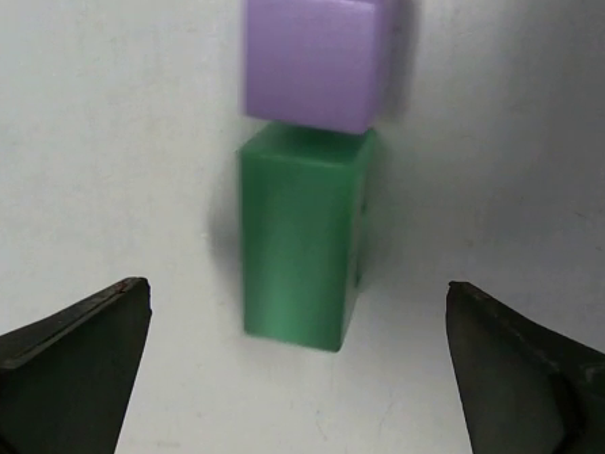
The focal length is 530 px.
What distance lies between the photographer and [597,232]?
144 millimetres

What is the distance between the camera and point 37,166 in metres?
0.187

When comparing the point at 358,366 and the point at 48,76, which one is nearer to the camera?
the point at 48,76

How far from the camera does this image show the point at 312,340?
0.152 m

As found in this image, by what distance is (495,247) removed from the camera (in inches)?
6.07

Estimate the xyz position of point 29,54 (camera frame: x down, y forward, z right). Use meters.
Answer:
(-0.054, 0.167, -0.085)

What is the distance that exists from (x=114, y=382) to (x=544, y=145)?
123mm

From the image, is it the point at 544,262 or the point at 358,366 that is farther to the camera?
the point at 358,366

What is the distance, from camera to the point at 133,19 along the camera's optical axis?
15.2 cm

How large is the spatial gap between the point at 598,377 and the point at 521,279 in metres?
0.082

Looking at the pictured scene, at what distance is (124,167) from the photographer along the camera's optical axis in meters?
0.177

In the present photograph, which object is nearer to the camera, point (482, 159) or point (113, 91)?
point (482, 159)

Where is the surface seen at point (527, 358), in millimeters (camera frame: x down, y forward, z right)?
(23, 91, 39)

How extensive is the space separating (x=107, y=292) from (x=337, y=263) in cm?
5.8

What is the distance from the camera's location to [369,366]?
189 millimetres

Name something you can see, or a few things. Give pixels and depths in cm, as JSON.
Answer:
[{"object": "purple cube", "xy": [322, 49], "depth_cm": 11.2}, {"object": "green bar", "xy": [300, 235], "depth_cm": 13.7}]

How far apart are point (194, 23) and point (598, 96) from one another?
107 mm

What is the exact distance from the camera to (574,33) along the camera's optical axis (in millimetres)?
123
